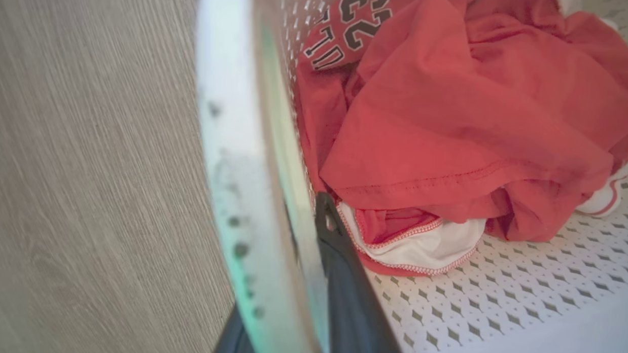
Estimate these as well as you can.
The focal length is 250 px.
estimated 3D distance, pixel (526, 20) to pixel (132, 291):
39.3 cm.
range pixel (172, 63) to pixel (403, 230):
22.3 cm.
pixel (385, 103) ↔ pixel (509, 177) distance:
8.9 cm.
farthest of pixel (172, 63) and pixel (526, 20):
Pixel (172, 63).
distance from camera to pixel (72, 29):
18.4 cm.
